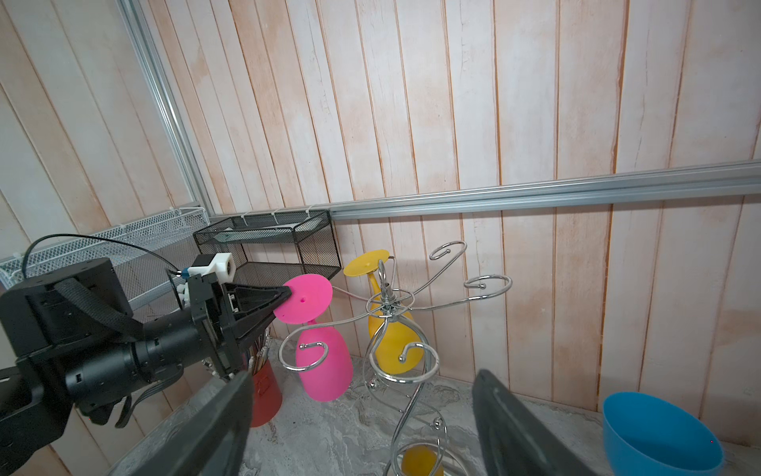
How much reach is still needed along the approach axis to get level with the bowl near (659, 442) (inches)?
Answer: Along the tool axis, the bowl near (659, 442) sits beyond the tool tip by 4.1 in.
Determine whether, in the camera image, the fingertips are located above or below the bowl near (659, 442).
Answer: In the camera image, the fingertips are above the bowl near (659, 442).
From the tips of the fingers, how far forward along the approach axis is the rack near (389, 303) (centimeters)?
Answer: Counting only the direction the gripper points, the rack near (389, 303) is ahead of the jaw tips by 17.3 cm.
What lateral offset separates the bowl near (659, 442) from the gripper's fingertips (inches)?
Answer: For the fingers to line up with the bowl near (659, 442), the hand should shift 13.4 in right.
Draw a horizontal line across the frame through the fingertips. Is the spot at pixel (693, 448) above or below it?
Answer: In the frame, the spot at pixel (693, 448) is below the fingertips.
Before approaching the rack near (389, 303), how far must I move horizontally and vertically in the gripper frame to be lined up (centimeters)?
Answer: In gripper coordinates, pointing the fingers straight at the rack near (389, 303) calls for a shift of 3.4 cm right and 11.3 cm down.
